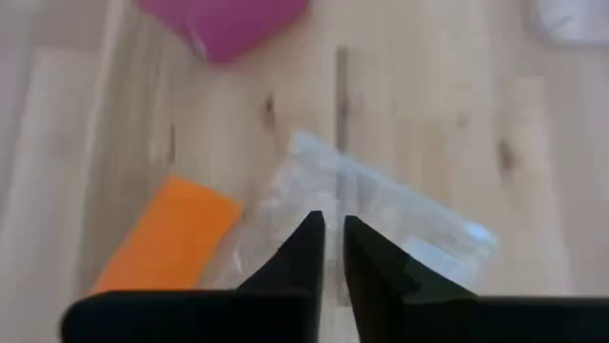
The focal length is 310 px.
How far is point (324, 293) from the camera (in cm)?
20.6
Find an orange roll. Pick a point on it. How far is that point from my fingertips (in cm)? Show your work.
Where the fingertips would meet: at (336, 225), depth ≈ 10.9 cm
Orange roll: at (166, 249), depth ≈ 17.0 cm
Forward = object depth − fingertip depth = 17.0 − 10.9 = 6.1 cm
Right of the fingertips ≈ -8.8 cm
Down from the fingertips ≈ 2.4 cm
Straight-line distance = √(forward² + right² + down²) = √(6.1² + (-8.8)² + 2.4²) = 11.0 cm
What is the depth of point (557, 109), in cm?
25.0
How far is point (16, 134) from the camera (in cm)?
20.9
